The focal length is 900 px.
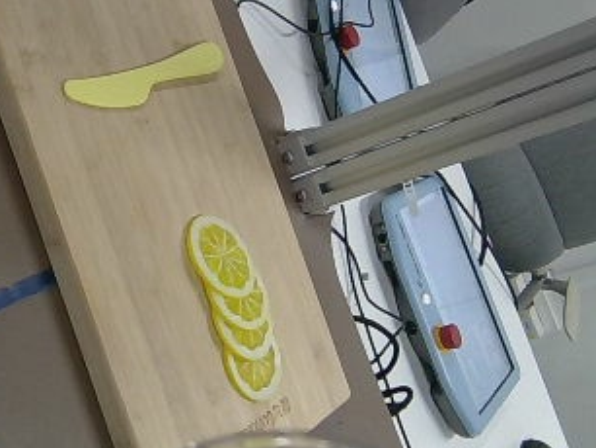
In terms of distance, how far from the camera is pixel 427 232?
1.14 meters

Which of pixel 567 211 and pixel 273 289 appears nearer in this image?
pixel 273 289

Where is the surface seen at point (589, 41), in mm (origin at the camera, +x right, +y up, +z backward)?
(188, 119, -611)

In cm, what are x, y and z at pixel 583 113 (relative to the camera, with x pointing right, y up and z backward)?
(18.8, 7.3, -62.3)

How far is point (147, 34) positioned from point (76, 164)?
5.25 inches

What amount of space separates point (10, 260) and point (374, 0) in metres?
0.86

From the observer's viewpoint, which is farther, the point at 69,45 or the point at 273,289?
the point at 273,289

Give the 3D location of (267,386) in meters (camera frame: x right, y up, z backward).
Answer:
(-0.020, -0.106, -0.592)

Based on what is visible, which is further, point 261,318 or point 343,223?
point 343,223

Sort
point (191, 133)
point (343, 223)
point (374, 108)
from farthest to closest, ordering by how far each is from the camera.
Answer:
point (343, 223) > point (374, 108) > point (191, 133)

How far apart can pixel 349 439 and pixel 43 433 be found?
0.30 metres

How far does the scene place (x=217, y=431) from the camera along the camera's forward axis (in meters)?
0.54

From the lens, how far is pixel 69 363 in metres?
0.48

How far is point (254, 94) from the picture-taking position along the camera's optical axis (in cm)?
71.2

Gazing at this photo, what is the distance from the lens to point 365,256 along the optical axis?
103.7cm

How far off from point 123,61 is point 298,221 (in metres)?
0.21

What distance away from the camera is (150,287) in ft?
1.73

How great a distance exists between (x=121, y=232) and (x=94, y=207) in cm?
2.5

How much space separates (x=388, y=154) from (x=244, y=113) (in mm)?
112

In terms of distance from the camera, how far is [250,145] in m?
0.67

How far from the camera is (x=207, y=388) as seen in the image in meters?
0.54

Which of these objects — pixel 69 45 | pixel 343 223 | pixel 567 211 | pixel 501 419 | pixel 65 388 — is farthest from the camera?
pixel 567 211

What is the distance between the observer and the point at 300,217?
716 mm
